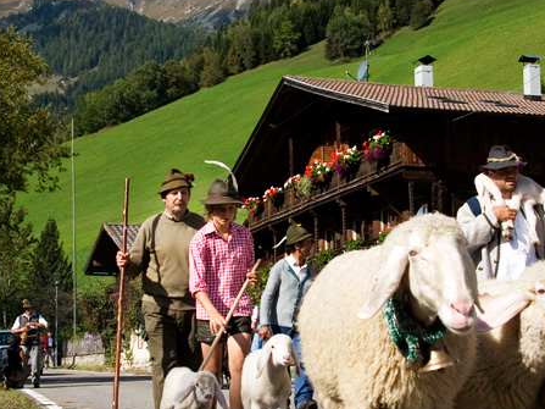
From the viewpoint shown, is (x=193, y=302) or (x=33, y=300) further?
(x=33, y=300)

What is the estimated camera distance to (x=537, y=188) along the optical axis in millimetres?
6379

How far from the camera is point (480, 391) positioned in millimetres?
4942

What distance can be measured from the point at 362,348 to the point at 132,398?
1227cm

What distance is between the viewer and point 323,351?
526 centimetres

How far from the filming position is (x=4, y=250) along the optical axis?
101 feet

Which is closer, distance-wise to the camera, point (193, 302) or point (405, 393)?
point (405, 393)

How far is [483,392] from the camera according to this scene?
495 centimetres

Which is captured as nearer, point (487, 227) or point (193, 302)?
point (487, 227)

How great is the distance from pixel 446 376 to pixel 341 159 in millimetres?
28262

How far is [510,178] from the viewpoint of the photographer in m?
6.21

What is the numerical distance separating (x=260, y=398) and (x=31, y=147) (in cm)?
2016

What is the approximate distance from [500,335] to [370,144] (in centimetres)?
2631

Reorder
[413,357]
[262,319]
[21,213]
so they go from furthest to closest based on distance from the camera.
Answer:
[21,213] → [262,319] → [413,357]

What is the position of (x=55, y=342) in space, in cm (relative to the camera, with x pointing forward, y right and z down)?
(6006, -1402, 891)

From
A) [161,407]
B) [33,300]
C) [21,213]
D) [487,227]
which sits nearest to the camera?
[487,227]

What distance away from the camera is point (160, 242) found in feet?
26.5

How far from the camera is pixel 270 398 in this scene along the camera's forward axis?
7183 millimetres

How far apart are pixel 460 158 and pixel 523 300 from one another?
2720 cm

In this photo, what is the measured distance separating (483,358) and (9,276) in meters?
70.1

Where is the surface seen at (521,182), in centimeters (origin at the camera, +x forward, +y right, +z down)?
(643, 173, -15)

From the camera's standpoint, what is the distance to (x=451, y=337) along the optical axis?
14.6 feet

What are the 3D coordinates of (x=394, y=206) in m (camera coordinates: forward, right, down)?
(32.74, 4.31, 0.09)
